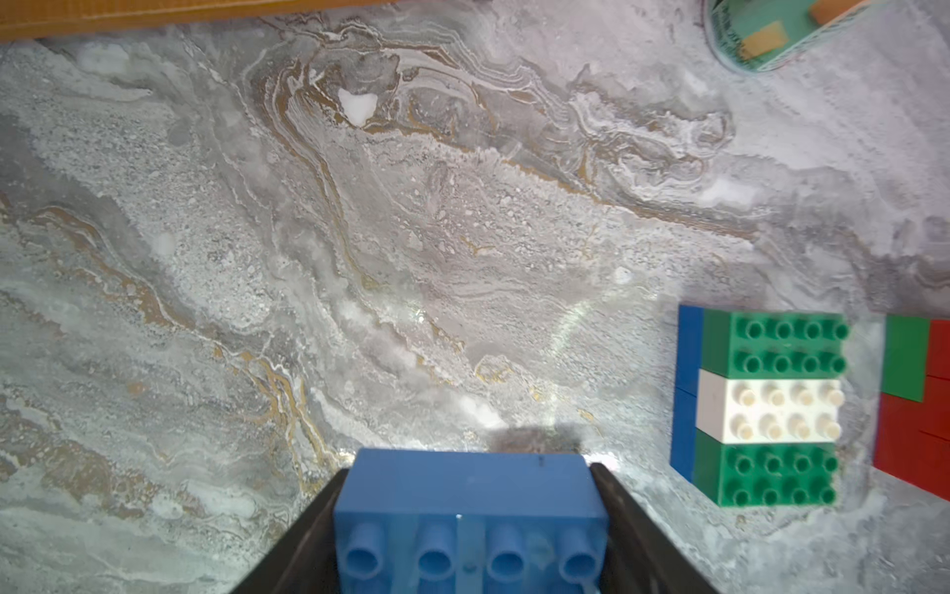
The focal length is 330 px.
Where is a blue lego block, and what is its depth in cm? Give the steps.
Pixel: (453, 522)
Edges: (334, 521), (607, 521)
Span in the image = 607 - 334 = 273 px
Physical span: about 6.0 cm
Depth = focal length * physical span / span in the image = 330 * 6.0 / 273 = 7.3 cm
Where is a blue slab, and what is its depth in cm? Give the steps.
Pixel: (690, 314)
Edges: (686, 392), (691, 306)
Span in the image = sqrt((691 - 686)^2 + (392 - 306)^2) = 86 px
Physical span: about 4.8 cm
Depth = focal length * physical span / span in the image = 330 * 4.8 / 86 = 18.4 cm
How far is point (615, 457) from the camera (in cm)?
20.7
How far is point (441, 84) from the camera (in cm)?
18.7
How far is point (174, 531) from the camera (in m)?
0.19
